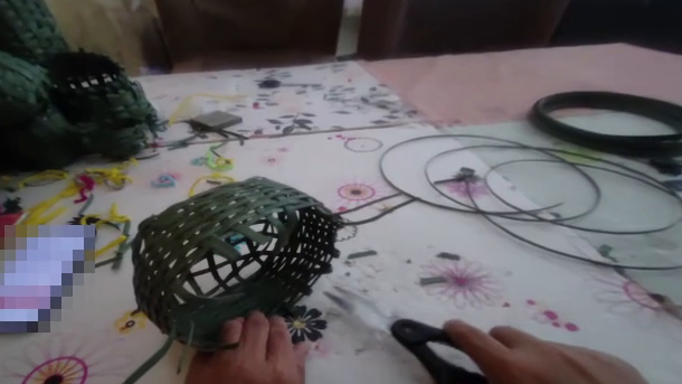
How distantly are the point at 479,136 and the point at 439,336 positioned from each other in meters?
0.52

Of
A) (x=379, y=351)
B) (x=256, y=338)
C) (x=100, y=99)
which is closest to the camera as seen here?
(x=256, y=338)

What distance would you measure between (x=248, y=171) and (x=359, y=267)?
0.921 ft

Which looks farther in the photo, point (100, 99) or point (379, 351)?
point (100, 99)

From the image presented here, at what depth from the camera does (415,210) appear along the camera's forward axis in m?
0.46

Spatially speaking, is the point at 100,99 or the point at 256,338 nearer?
the point at 256,338

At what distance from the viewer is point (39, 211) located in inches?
16.92

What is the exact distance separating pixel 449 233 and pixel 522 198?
0.14 meters

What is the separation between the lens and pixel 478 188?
1.705 feet

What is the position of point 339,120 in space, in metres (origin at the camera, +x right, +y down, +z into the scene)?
(-0.008, -0.189, 0.743)

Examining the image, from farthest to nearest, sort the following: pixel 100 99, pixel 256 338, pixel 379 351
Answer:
pixel 100 99
pixel 379 351
pixel 256 338

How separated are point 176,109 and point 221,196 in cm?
66.6

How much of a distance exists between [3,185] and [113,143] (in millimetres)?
196

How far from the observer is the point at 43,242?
328 mm

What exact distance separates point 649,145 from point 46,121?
3.200ft

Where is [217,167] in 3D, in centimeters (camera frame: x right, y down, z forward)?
(-20.2, -5.2, 55.1)

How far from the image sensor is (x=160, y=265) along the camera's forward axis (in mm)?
191

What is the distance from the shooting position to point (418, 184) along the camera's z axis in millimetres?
526

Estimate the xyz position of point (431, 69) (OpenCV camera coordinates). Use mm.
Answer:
(242, -447, 1086)

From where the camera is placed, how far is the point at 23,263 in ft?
1.01

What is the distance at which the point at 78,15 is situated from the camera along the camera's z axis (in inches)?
53.64

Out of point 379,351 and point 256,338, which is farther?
point 379,351

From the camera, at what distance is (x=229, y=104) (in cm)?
82.3
